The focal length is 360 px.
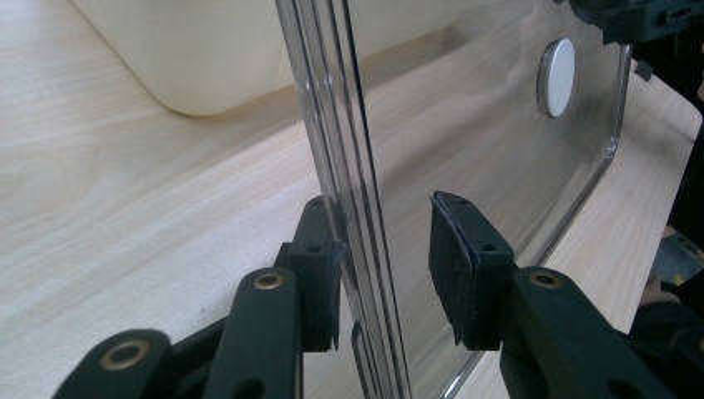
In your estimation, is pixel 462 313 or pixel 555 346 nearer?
pixel 555 346

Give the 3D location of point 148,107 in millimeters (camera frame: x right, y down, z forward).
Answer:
(-107, -49, 189)

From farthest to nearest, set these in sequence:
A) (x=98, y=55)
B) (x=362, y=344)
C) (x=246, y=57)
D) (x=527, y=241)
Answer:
1. (x=527, y=241)
2. (x=98, y=55)
3. (x=246, y=57)
4. (x=362, y=344)

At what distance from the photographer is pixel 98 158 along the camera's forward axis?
16.6 centimetres

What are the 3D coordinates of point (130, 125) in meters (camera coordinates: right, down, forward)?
(-0.112, -0.037, 0.181)

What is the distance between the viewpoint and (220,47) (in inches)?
6.20

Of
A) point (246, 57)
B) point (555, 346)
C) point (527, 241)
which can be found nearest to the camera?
point (555, 346)

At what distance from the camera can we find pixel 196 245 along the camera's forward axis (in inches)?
6.36

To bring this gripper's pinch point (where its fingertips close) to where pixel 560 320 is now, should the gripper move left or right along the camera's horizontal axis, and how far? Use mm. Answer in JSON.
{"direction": "right", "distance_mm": 25}

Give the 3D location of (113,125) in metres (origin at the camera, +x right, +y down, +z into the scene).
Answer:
(-0.118, -0.037, 0.177)

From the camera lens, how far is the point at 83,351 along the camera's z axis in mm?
129

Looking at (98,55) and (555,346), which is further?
(98,55)

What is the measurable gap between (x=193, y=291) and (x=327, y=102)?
11.7 cm

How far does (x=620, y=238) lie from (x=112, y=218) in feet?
1.054

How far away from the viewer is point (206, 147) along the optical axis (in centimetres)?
18.8

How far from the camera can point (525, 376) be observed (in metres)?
0.066

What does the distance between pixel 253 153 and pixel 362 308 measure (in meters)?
0.128

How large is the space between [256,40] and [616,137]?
0.334m

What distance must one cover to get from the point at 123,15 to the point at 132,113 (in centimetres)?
4.8

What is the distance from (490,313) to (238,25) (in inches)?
5.84

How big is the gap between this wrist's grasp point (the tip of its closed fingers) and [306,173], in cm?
9.6

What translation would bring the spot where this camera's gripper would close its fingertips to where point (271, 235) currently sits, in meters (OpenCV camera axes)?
(-0.049, 0.010, 0.062)

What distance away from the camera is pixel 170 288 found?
0.149 metres

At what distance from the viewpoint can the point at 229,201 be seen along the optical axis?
0.177 meters

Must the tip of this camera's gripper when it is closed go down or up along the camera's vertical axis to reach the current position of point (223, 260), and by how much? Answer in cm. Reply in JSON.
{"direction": "down", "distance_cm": 2.0}

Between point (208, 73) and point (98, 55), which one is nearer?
point (208, 73)

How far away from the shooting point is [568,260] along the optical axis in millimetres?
238
